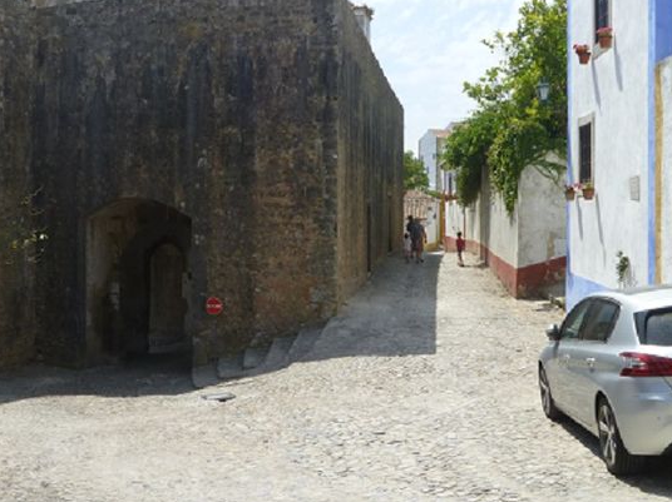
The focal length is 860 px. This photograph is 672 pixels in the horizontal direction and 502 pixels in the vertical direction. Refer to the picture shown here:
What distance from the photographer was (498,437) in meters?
8.26

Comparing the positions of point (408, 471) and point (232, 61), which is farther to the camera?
point (232, 61)

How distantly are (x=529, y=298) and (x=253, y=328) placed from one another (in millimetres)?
6793

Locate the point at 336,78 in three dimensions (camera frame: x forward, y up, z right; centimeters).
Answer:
(1452, 295, 1)

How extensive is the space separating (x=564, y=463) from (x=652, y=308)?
1538 mm

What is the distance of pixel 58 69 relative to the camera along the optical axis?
15.6m

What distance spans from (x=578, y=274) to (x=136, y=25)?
904 cm

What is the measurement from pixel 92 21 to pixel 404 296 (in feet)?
26.9

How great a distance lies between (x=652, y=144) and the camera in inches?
435

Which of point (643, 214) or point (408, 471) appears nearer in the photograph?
point (408, 471)

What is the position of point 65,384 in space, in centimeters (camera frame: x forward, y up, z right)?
(1410, -223, -449)

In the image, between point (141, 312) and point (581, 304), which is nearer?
point (581, 304)

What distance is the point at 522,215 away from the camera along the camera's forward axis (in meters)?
18.8

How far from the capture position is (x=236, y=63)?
14.9 metres

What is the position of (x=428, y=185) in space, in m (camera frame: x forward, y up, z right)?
(62.23, 4.71, 6.60)

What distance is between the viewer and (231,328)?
14958 mm

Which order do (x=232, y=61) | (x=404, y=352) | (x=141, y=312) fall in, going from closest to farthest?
(x=404, y=352) → (x=232, y=61) → (x=141, y=312)

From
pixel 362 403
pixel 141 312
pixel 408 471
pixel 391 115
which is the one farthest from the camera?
pixel 391 115

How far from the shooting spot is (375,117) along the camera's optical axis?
72.1 ft

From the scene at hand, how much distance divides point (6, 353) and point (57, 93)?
488 centimetres

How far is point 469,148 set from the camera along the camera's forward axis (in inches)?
973

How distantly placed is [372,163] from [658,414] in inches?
622

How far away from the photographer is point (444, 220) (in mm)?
42883
